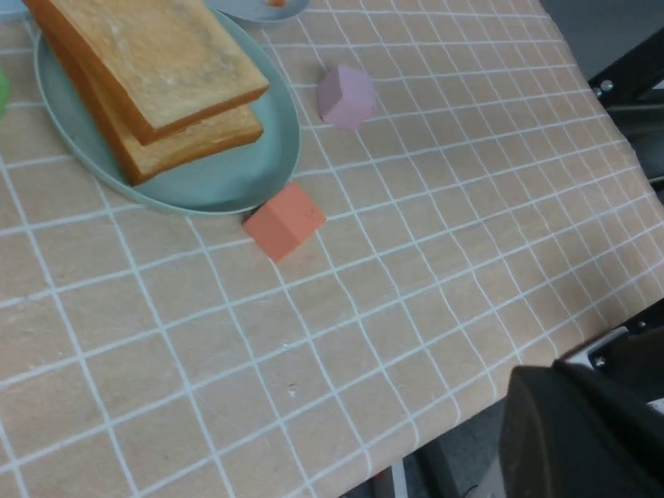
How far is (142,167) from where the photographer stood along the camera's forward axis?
0.385m

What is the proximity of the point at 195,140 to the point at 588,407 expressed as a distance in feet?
1.176

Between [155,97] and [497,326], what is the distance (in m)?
0.356

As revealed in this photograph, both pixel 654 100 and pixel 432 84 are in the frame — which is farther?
pixel 654 100

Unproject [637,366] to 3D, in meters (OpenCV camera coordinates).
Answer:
(0.263, 0.101, 0.550)

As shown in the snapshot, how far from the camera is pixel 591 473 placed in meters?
0.086

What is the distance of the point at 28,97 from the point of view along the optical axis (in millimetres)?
393

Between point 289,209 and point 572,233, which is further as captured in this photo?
point 572,233

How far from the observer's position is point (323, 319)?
0.454m

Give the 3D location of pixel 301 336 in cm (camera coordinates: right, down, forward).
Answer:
(-2.2, 6.1, 43.5)

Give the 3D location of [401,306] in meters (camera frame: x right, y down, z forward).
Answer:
(0.056, 0.047, 0.508)

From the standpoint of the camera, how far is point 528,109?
0.805 m

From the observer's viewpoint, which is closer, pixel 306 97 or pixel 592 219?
pixel 306 97

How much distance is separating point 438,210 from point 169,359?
1.045 feet

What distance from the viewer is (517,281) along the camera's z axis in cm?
61.9

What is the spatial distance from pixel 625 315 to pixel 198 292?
1.683 ft

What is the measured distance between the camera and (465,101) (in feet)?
2.381

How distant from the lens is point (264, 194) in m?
0.460

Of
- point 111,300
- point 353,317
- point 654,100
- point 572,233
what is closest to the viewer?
point 111,300

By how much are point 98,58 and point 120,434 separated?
217 mm

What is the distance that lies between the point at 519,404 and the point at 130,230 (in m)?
0.331

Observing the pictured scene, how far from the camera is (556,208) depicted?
0.730 metres

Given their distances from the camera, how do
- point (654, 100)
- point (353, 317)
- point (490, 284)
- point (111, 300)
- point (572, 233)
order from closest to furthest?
point (111, 300)
point (353, 317)
point (490, 284)
point (572, 233)
point (654, 100)
